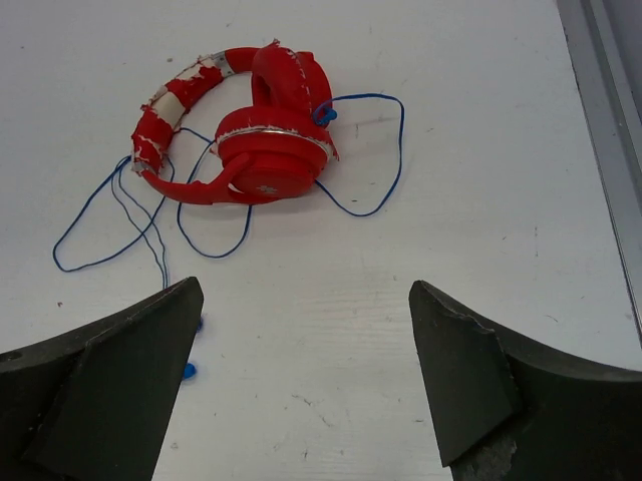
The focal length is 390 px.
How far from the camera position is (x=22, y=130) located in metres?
0.43

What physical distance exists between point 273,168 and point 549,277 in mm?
215

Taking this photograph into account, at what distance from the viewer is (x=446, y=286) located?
0.964 feet

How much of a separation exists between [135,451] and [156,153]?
12.05 inches

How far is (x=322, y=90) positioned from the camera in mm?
296

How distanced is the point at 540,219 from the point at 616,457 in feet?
0.92

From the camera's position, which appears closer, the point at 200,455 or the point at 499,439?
the point at 499,439

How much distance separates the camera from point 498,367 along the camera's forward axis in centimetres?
7.8

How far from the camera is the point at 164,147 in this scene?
0.37 meters

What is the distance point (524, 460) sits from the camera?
7.0 centimetres

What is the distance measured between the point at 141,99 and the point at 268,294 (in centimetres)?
25.8

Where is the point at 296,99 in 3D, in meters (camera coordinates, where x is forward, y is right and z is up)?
(0.282, -0.018, 0.106)

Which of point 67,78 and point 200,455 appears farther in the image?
point 67,78

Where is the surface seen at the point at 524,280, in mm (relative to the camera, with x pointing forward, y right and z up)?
(285, 148, -25)

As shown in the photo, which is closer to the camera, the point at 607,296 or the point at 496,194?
the point at 607,296

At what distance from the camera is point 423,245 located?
0.31 metres

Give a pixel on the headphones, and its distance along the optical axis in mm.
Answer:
(265,160), 282 mm

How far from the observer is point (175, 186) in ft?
1.03
